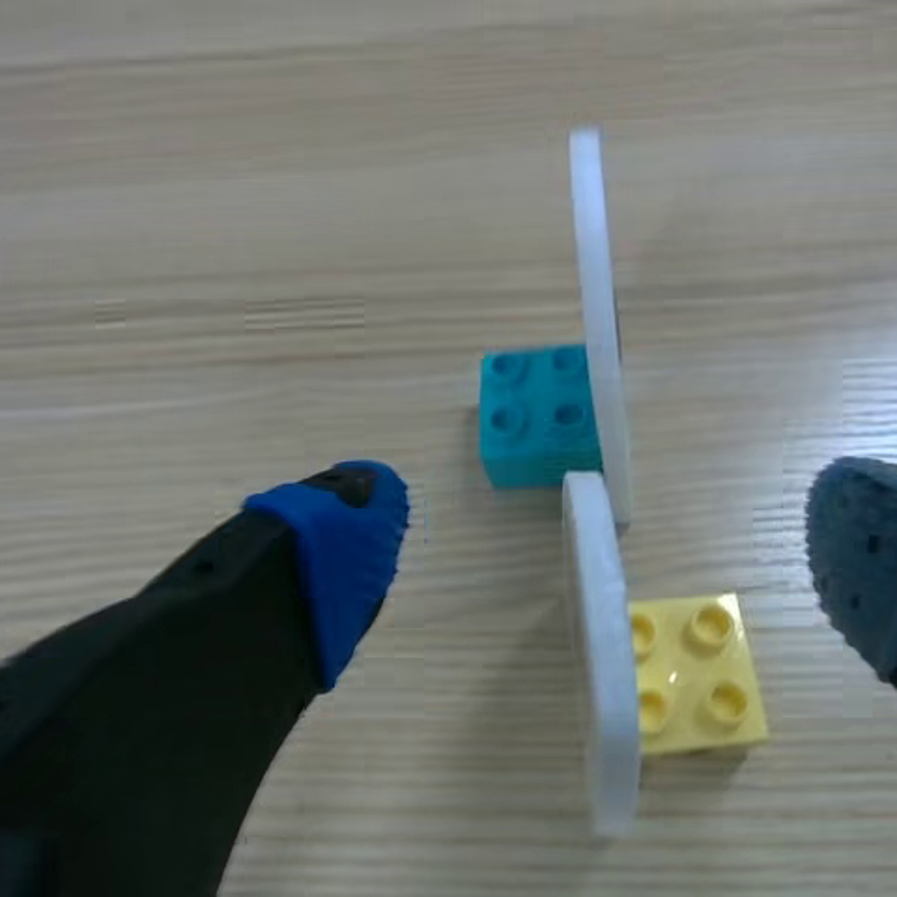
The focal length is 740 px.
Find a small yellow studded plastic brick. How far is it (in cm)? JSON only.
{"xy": [696, 671], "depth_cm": 16.7}
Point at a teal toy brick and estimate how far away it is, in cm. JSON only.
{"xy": [537, 425], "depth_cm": 18.8}
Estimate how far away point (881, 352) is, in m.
0.220
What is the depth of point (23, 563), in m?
0.216
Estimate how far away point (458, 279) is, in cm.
24.7
